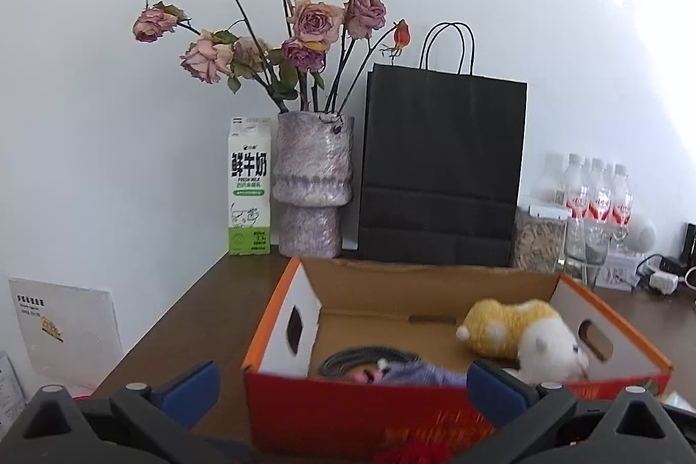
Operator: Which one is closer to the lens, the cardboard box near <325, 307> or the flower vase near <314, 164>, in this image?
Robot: the cardboard box
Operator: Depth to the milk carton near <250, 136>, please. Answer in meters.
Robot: 0.603 meters
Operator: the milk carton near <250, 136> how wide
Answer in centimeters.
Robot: 7.0 centimeters
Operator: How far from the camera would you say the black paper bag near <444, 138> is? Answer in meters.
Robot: 0.577 meters
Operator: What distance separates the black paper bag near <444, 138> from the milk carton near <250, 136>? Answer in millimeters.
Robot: 314 millimeters
